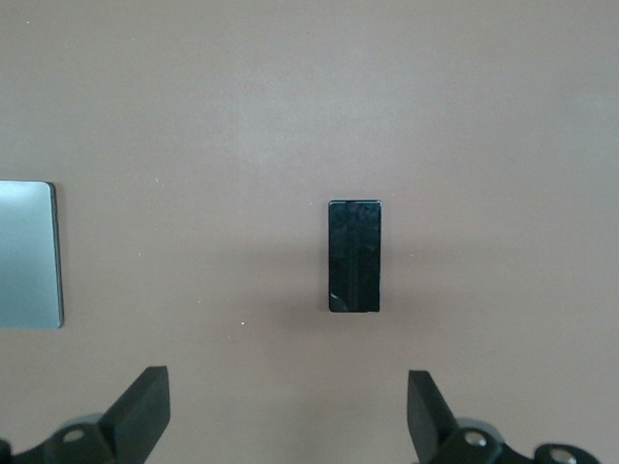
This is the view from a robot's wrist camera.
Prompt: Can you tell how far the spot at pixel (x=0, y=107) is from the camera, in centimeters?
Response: It's 55.7 cm away.

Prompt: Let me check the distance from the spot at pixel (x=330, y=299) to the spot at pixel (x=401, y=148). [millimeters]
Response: Somewhere around 231 mm.

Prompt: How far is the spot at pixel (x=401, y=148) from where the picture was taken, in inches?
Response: Close to 21.4 in.

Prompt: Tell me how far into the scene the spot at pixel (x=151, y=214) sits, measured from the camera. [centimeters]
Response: Looks like 57.0 cm.

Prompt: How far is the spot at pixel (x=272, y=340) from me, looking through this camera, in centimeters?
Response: 59.1 cm from the camera.

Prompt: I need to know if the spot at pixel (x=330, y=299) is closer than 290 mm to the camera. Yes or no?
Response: No.

